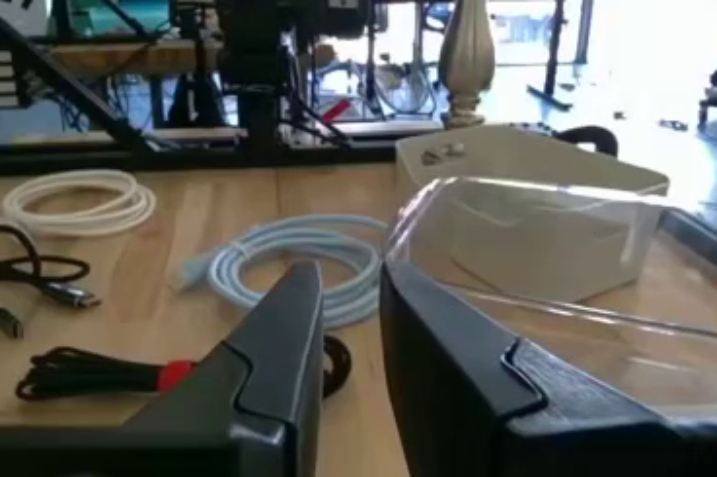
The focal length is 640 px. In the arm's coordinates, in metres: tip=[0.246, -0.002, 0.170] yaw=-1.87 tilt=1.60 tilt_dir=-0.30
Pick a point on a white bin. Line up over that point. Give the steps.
White bin: at (552, 252)
Where the gripper would land: below the picture
Gap right in the picture ~ 0.154 m
Gap up in the picture ~ 0.306 m
Picture right, in the arm's axes = (cos(yaw), sin(yaw)) = (cos(-1.87), sin(-1.87)) = (-0.295, -0.956)
Picture up, in the arm's axes = (-sin(yaw), cos(yaw)) = (0.956, -0.295)
Move = gap right * picture right + gap up * picture up = 0.154 * (-0.295, -0.956) + 0.306 * (0.956, -0.295) = (0.247, -0.237) m
Target = tip + move = (0.246, -0.002) + (0.247, -0.237) = (0.493, -0.239) m
Length of the move = sqrt(0.247**2 + (-0.237)**2) = 0.342 m
Lined up before moving (within 0.02 m)? 0.342 >= 0.02, so no
